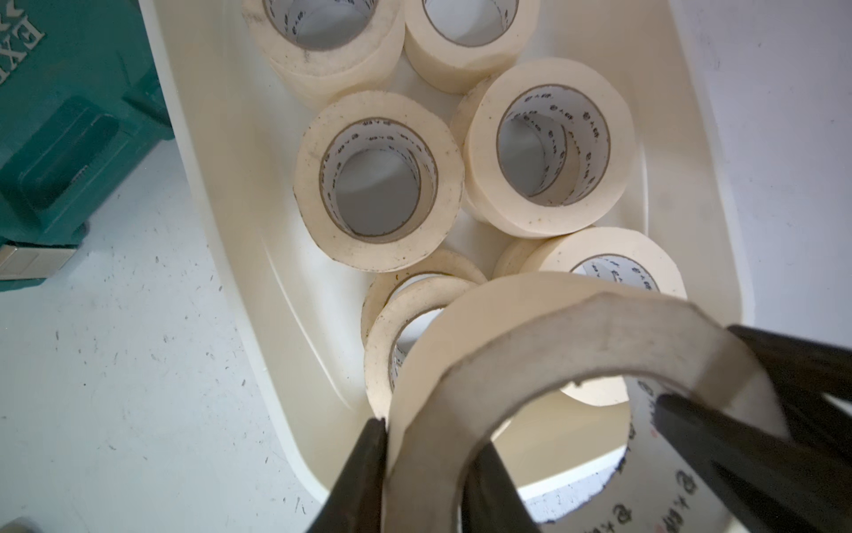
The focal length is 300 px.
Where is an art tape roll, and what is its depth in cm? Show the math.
Pixel: (371, 121)
Edges: (295, 171), (461, 192)
Size in pixels = √((461 − 295)² + (192 − 171)²) = 167 px
Physical size ≈ 11.3 cm
Distance from the camera = focal length × physical size / size in pixels = 300 × 11.3 / 167 = 20.3 cm
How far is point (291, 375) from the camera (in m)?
0.205
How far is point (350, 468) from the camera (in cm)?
7.1
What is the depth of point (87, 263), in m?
0.267
